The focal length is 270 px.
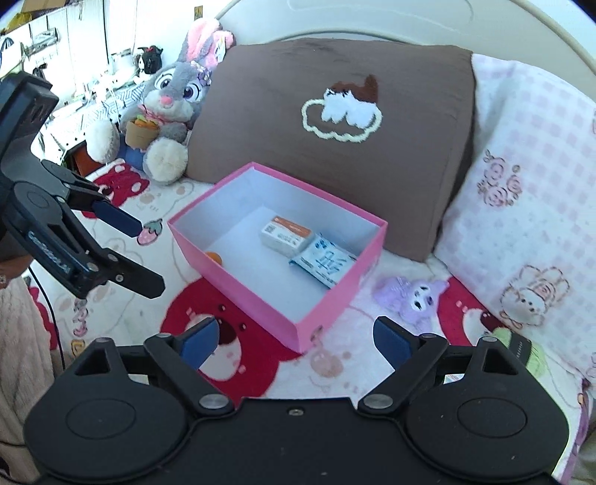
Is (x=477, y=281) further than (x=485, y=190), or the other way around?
(x=477, y=281)

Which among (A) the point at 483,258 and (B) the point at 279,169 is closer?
(A) the point at 483,258

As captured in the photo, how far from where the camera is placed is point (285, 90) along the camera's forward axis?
1.513ft

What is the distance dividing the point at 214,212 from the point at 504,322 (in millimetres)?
560

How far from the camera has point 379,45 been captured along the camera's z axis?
34.3 centimetres

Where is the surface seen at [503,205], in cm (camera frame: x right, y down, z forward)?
(29.4, -7.3, 30.5)

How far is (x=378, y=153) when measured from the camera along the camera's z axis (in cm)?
38.7

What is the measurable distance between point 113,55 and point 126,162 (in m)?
0.979

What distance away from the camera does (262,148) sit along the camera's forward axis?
1.703 feet

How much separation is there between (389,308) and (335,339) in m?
0.094

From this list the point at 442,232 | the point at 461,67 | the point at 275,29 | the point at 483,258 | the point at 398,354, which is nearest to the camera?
the point at 398,354

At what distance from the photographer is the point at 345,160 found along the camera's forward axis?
0.427 metres

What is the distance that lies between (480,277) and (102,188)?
949mm

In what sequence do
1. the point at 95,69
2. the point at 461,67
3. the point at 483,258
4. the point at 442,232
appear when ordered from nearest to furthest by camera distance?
the point at 461,67 → the point at 483,258 → the point at 442,232 → the point at 95,69

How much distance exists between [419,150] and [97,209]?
405mm

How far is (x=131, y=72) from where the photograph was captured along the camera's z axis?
42.12 inches

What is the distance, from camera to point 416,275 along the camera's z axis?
0.452 m

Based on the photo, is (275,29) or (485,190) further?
(275,29)

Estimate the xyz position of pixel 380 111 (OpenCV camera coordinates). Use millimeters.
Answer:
(128, -217, 358)

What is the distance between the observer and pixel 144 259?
20.16 inches

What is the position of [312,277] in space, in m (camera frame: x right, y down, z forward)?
(0.029, 0.032, 0.461)

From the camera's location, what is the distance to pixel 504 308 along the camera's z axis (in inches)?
14.29

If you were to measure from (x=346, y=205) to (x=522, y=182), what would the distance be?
272 millimetres
